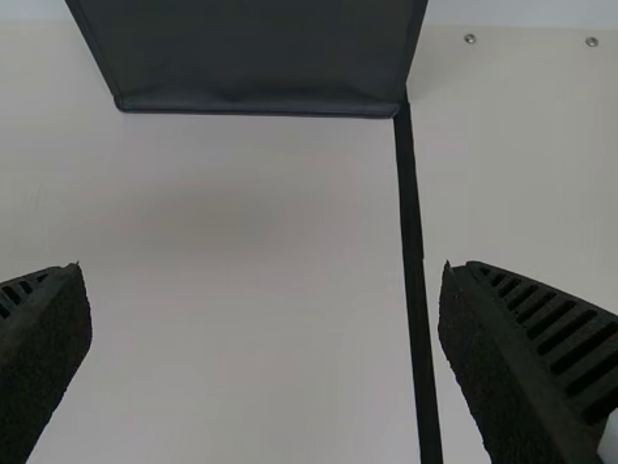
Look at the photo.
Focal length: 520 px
Give me the range from the camera to point (339, 370). Give it in inches. 16.7
Give me the range from the camera to the narrow black strip at pixel (414, 258). Give it in inches. 18.5
Give me the range from the camera to point (376, 174). Give it in inches. 20.0
Give me the range from the camera to point (221, 3). Give it in inches. 16.4
